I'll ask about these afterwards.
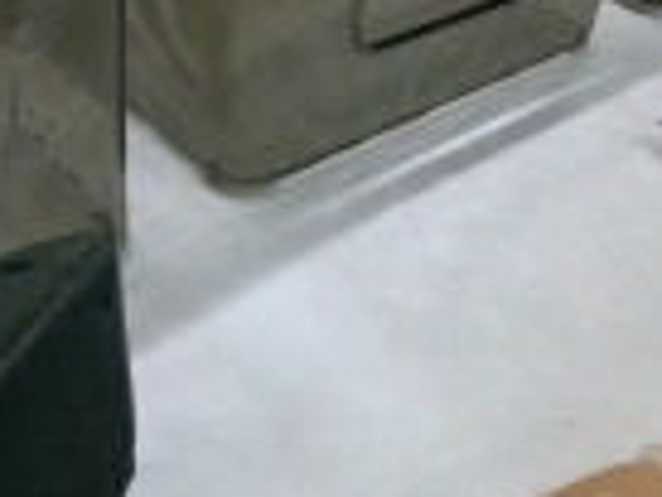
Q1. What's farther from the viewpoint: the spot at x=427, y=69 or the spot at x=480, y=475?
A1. spot at x=427, y=69

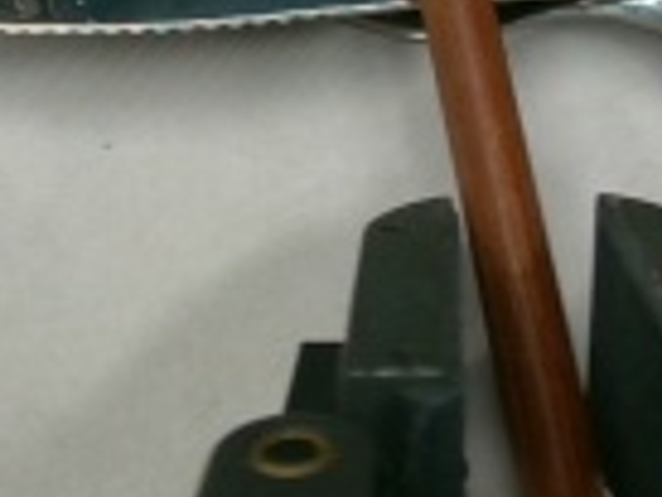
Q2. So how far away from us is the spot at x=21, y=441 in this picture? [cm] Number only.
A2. 10.8

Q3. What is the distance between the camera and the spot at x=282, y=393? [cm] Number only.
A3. 10.9

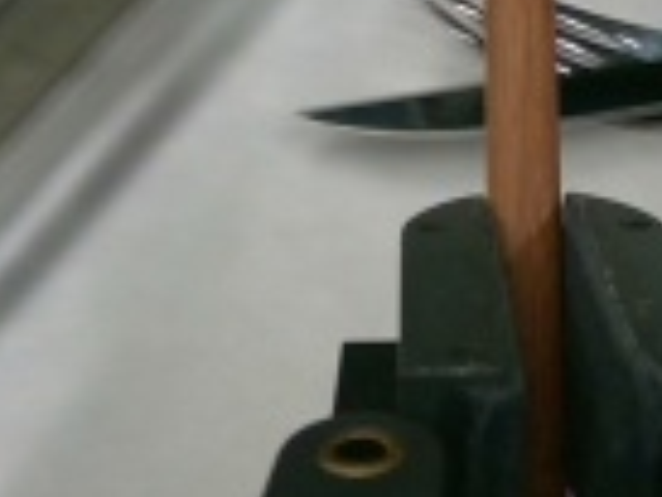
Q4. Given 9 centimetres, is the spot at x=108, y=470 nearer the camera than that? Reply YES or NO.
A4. NO

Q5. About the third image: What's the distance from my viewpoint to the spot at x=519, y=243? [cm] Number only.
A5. 9.1

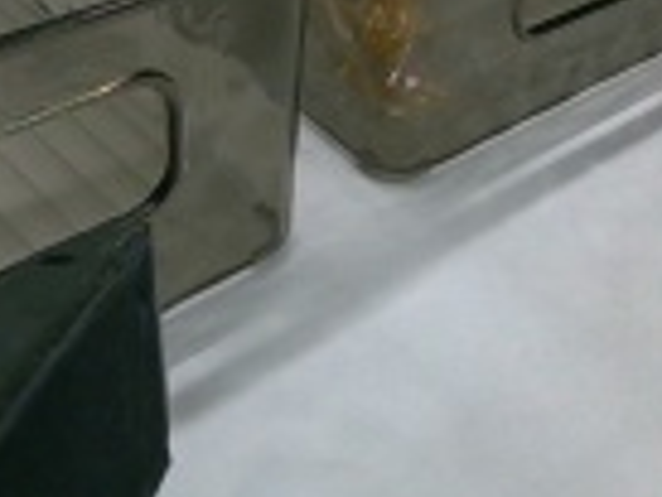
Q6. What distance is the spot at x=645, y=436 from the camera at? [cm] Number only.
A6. 20.3

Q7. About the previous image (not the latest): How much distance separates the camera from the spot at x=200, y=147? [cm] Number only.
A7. 20.4

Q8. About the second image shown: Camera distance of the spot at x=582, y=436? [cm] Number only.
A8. 8.9

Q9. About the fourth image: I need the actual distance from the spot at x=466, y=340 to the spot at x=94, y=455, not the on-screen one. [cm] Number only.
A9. 14.3

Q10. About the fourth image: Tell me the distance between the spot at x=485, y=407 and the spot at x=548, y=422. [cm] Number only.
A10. 1.3

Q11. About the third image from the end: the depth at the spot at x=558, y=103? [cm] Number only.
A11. 11.8

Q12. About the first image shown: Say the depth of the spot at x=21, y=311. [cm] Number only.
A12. 8.1

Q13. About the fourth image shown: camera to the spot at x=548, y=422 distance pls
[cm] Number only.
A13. 20.4

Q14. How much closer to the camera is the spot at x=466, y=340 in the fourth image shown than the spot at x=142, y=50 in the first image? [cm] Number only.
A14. 4.4

